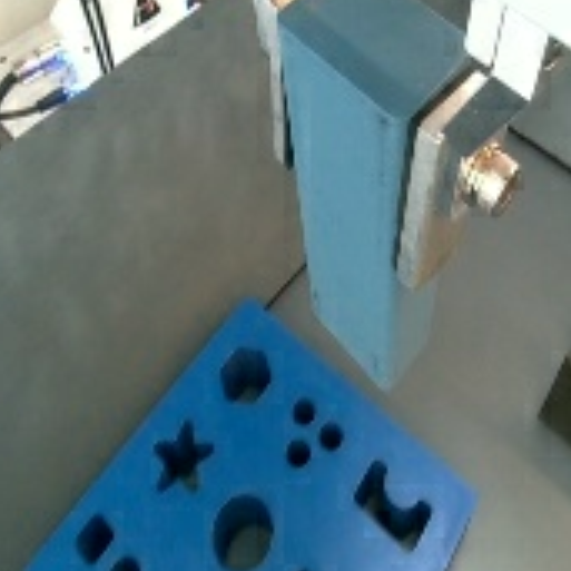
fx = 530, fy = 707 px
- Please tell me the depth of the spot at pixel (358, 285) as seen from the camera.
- 0.165 metres
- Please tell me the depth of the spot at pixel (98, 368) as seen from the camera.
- 0.435 metres
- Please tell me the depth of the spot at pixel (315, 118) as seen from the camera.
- 0.135 metres
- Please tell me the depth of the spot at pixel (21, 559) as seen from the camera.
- 0.407 metres
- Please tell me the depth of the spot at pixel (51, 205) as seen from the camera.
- 0.418 metres
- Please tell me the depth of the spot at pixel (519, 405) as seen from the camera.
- 0.439 metres
